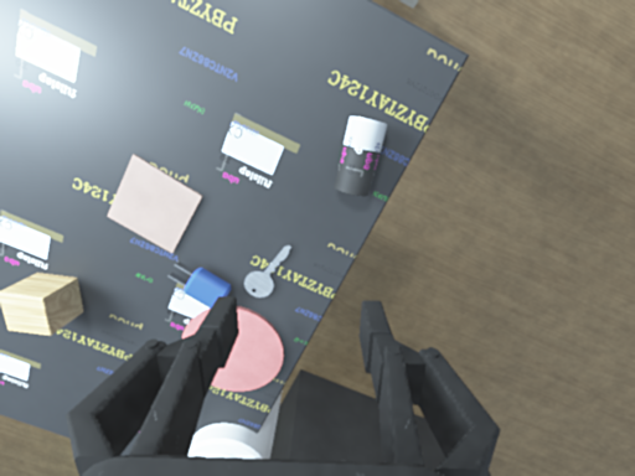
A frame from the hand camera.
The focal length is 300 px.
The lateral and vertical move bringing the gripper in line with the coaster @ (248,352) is 58 millimeters to the left and 107 millimeters down.
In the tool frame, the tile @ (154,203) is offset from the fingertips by 123 millimeters to the left, 37 millimeters up and 101 millimeters forward.
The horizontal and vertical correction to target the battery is 37 millimeters to the right and 76 millimeters up.
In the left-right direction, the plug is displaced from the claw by 89 millimeters to the left.
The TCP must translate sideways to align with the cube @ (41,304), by 211 millimeters to the left.
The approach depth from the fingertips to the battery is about 74 millimeters.
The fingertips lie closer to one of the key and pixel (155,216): the key.
